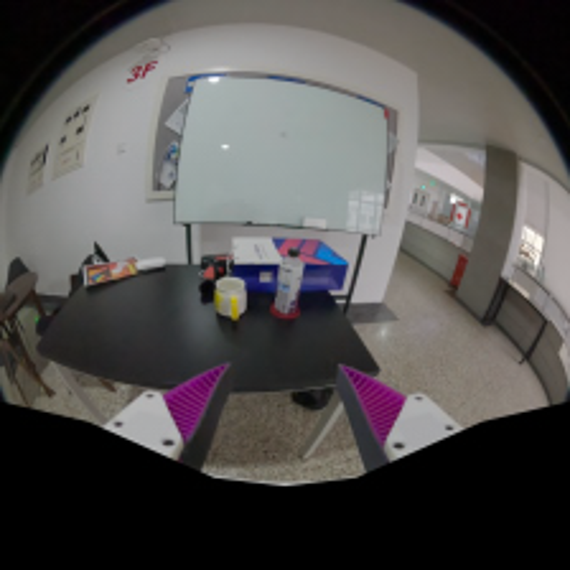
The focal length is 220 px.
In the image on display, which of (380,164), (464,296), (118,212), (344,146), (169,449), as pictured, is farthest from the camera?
(464,296)

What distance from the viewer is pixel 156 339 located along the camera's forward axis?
47.2 cm

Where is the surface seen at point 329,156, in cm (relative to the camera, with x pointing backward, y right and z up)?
(-106.7, 24.3, 70.4)

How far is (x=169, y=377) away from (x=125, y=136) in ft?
5.66

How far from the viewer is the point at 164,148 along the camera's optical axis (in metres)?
1.15

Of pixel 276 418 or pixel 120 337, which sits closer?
pixel 120 337

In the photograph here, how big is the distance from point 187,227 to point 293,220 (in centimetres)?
62.2

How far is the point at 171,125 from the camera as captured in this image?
1077 millimetres

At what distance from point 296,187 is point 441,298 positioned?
111.74 inches

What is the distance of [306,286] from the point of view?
2.581ft

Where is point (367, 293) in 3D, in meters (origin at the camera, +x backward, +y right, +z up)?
(-2.122, 0.822, -0.097)

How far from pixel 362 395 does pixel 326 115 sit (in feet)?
4.41

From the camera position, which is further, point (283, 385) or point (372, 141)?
point (372, 141)

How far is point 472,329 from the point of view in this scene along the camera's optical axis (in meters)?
2.02

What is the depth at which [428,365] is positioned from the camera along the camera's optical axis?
1.51 metres

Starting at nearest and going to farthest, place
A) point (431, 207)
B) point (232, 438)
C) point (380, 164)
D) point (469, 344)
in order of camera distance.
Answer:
1. point (232, 438)
2. point (380, 164)
3. point (469, 344)
4. point (431, 207)

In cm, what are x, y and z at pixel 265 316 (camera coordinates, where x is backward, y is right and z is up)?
(-63.0, -5.6, -9.3)

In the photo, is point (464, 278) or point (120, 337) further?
point (464, 278)

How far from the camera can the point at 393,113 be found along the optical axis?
1207 millimetres

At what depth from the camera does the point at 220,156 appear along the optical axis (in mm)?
964

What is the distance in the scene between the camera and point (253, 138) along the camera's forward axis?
0.96 m

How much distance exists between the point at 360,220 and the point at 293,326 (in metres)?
0.91

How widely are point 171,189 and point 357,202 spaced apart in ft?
4.06
